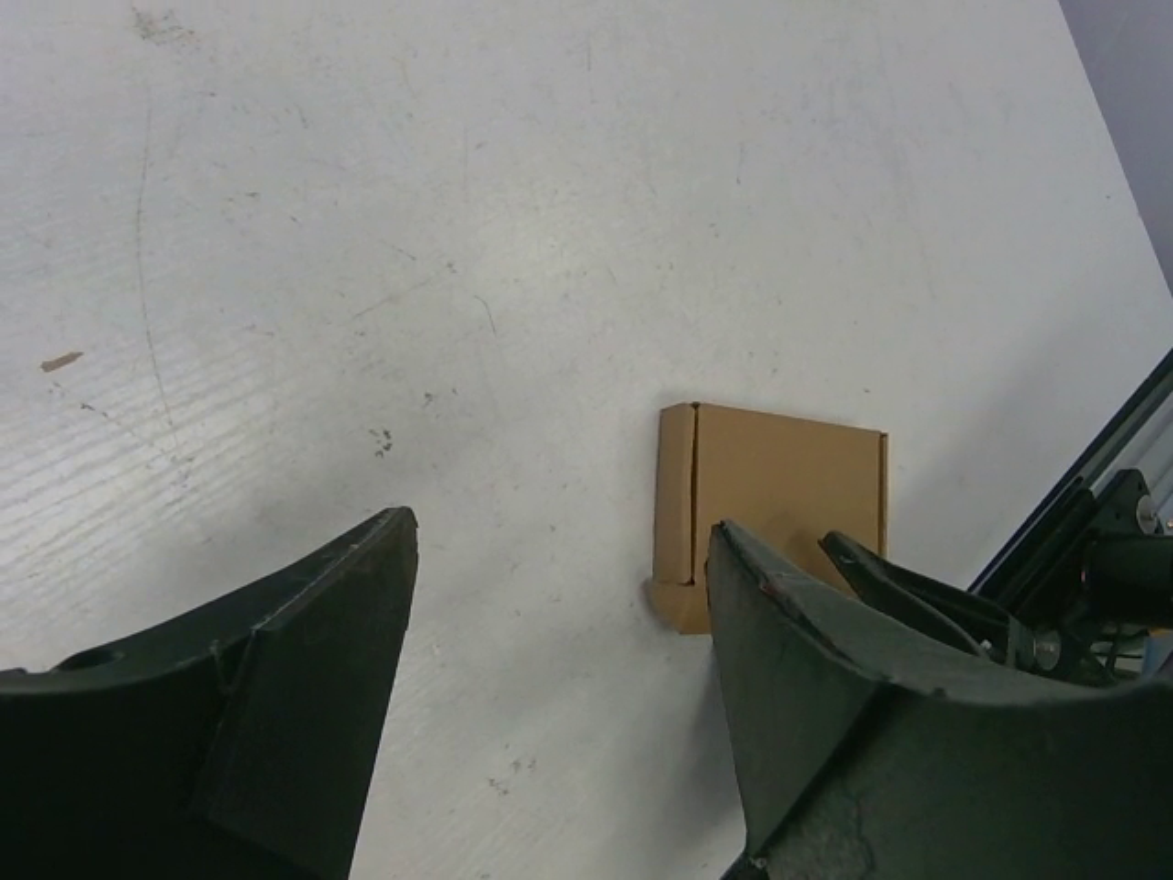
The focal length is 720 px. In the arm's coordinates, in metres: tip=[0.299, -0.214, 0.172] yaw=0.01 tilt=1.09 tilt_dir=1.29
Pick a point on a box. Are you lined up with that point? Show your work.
Box: pixel (789, 477)
Where the gripper would land, going straight down: (389, 535)
Error right in the picture: about 0.188 m
Error up in the picture: about 0.030 m
Picture right, in the arm's axes = (cos(yaw), sin(yaw)) = (cos(0.01), sin(0.01)) = (1.000, 0.010)
Picture up, in the arm's axes = (-sin(yaw), cos(yaw)) = (-0.010, 1.000)
Move = error right * picture right + error up * picture up = 0.188 * (1.000, 0.010) + 0.030 * (-0.010, 1.000) = (0.188, 0.032) m
New position = tip + move = (0.299, -0.214) + (0.188, 0.032) = (0.487, -0.182) m
Distance to move = sqrt(0.188^2 + 0.032^2) = 0.191 m
Lined up (within 0.02 m)? 0.191 >= 0.02, so no
